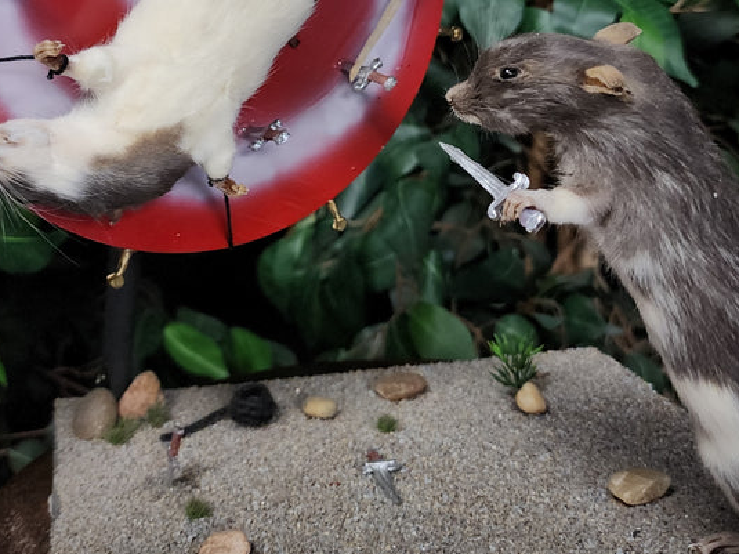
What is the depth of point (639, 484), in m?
0.396
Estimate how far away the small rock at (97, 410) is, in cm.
44.3
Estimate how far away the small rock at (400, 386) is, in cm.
46.1
